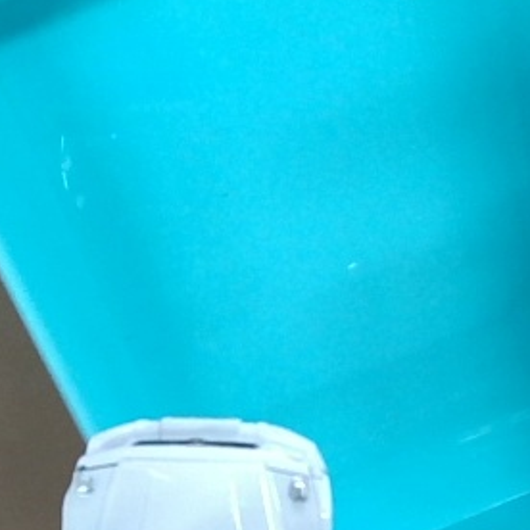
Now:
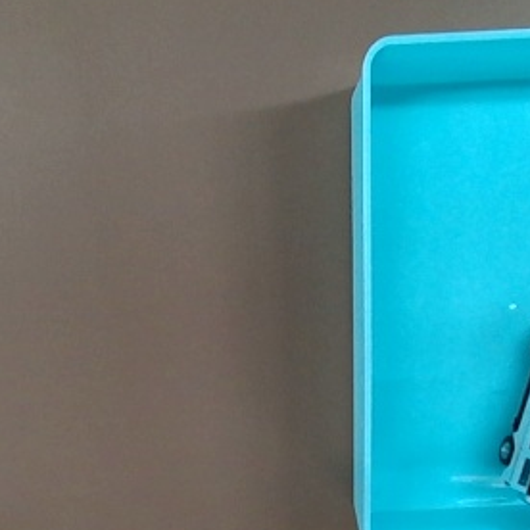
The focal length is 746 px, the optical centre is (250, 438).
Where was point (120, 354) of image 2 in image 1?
out of view
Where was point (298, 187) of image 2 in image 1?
out of view
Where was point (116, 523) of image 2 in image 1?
out of view
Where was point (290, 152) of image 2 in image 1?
out of view
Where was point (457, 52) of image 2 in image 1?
out of view
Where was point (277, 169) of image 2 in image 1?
out of view
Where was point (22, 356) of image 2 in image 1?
out of view
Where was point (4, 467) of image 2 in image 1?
out of view
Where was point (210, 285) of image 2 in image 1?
out of view
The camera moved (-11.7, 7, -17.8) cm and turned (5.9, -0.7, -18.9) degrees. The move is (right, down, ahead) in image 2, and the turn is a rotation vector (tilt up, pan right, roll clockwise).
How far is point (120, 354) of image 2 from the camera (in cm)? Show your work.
Match in image 1: out of view, so can't triangulate
Depth by eye ≈ 53.0 cm
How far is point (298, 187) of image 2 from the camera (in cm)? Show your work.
Match in image 1: out of view, so can't triangulate
Depth by eye ≈ 49.7 cm
